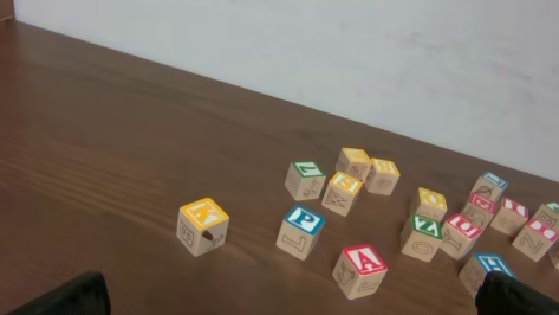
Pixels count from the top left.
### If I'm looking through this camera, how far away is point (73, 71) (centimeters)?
The depth is 53 centimeters.

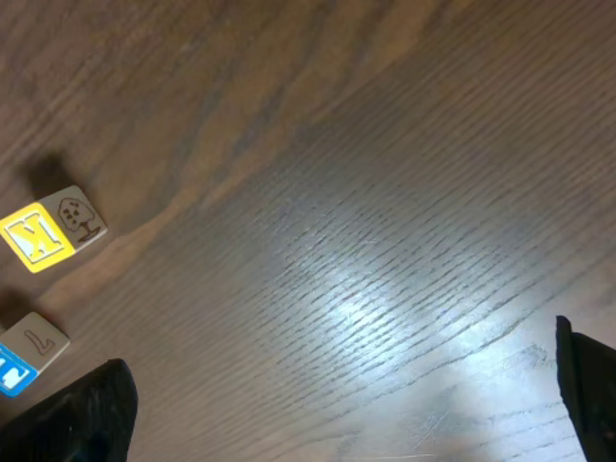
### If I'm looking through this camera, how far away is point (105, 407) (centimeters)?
The depth is 9 centimeters.

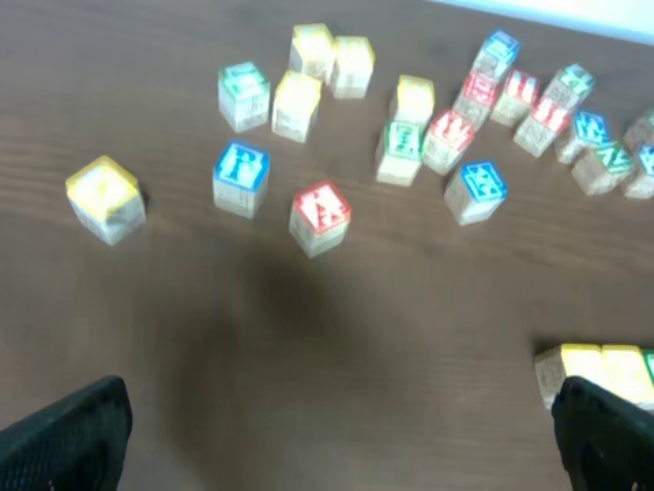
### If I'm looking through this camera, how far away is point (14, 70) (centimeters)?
The depth is 34 centimeters.

